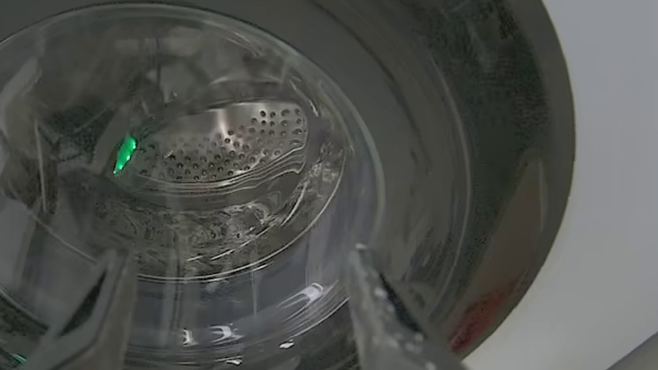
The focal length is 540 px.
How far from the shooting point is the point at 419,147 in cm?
33.8

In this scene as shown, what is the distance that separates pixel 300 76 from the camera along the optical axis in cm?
33.0

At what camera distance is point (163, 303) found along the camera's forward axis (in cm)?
44.7

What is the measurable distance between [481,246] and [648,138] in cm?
14.9

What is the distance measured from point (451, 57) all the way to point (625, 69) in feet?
0.48

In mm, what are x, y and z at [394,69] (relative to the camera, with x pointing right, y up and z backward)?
(33, 61, -304)

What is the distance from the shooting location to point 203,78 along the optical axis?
1.161 ft

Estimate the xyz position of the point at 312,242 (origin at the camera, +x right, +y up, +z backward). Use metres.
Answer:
(-0.015, -0.046, -0.430)

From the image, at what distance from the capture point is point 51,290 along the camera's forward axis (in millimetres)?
404

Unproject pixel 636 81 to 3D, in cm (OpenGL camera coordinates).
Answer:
(19.2, 6.5, -38.4)

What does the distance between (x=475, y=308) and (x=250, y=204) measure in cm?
18.1

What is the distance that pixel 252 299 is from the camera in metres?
0.45

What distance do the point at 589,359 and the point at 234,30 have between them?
470 millimetres

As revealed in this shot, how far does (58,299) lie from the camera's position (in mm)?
409

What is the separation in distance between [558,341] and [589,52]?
0.924ft

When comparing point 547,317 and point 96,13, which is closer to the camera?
point 96,13

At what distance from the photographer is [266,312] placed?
451 millimetres

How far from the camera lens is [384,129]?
0.34 metres

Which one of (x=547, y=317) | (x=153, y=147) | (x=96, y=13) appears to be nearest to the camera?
(x=96, y=13)

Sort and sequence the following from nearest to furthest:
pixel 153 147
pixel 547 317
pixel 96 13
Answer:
pixel 96 13 → pixel 153 147 → pixel 547 317

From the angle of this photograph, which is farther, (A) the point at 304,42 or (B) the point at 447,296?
(B) the point at 447,296

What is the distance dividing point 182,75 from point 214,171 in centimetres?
8.3

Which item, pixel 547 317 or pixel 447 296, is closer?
pixel 447 296
